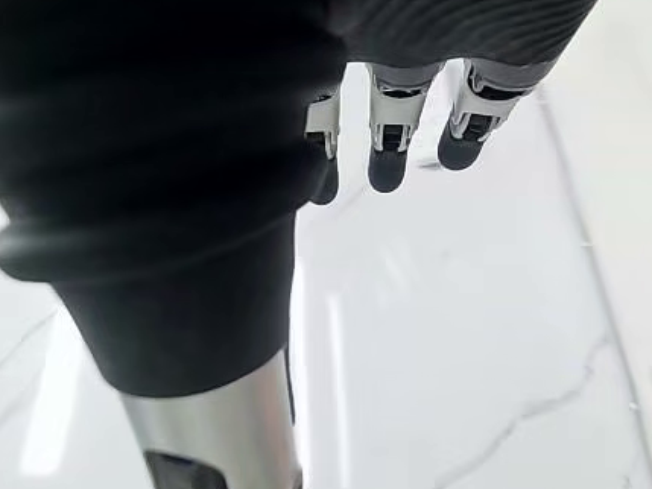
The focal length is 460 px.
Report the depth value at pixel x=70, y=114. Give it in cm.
3.8 centimetres, roughly.
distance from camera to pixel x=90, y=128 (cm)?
It's about 3.8 centimetres away.
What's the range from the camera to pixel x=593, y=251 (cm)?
Around 59.1 centimetres.
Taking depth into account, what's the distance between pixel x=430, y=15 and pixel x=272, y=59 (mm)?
About 41 millimetres apart.
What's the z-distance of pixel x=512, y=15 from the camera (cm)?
Approximately 7.7 centimetres.
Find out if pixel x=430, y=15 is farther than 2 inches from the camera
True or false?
true
